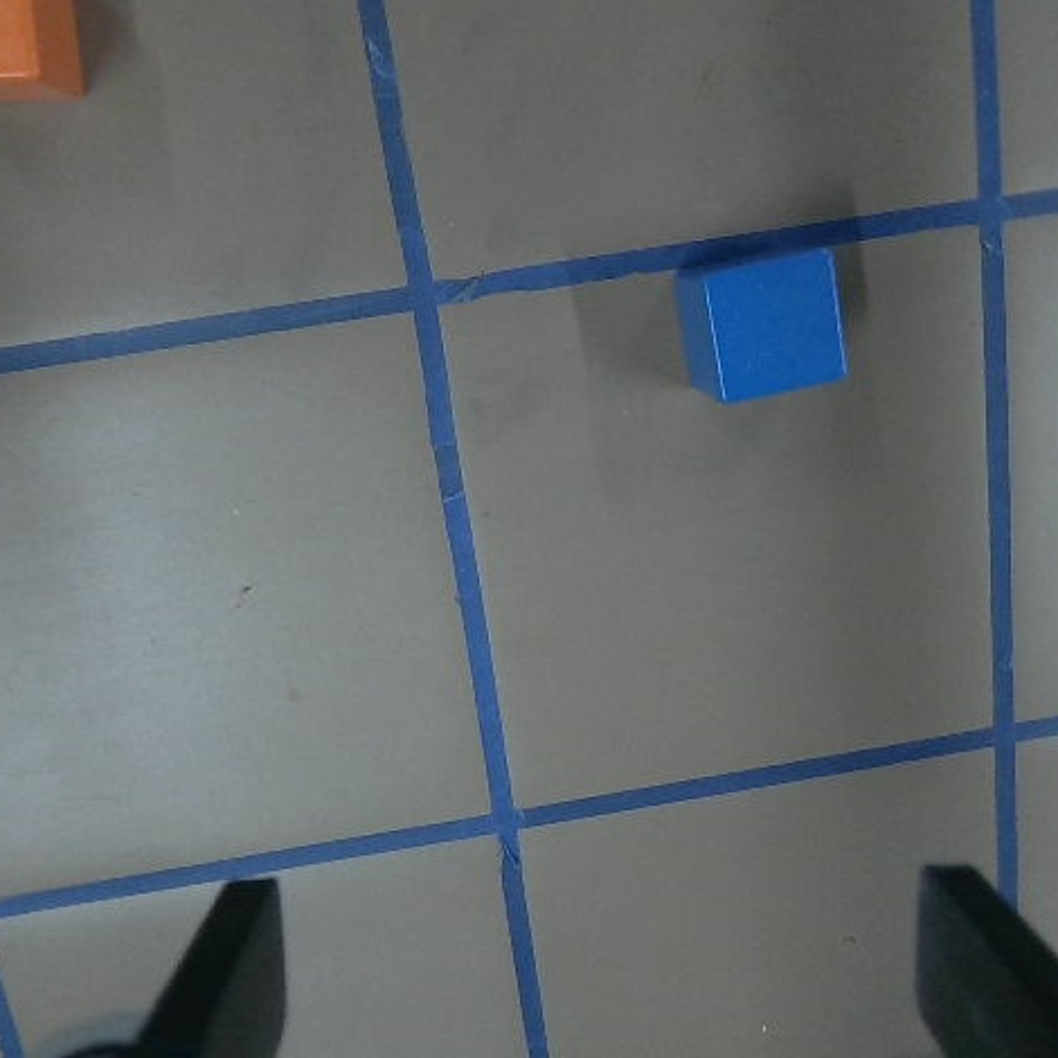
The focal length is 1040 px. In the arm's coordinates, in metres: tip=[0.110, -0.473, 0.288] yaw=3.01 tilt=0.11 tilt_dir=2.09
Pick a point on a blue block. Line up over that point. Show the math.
Blue block: at (764, 316)
Going straight down, the gripper lands at: (500, 534)
Error right in the image ≈ 0.096 m
Error up in the image ≈ 0.090 m
Image right, in the arm's axes = (cos(yaw), sin(yaw)) = (cos(3.01), sin(3.01)) = (-0.991, 0.131)
Image up, in the arm's axes = (-sin(yaw), cos(yaw)) = (-0.131, -0.991)
Move = error right × image right + error up × image up = 0.096 × (-0.991, 0.131) + 0.090 × (-0.131, -0.991) = (-0.107, -0.077) m
New position = tip + move = (0.110, -0.473) + (-0.107, -0.077) = (0.003, -0.550) m
Length of the move = √((-0.107)² + (-0.077)²) = 0.132 m
Already lined up (within 0.02 m)? 0.132 ≥ 0.02, so no
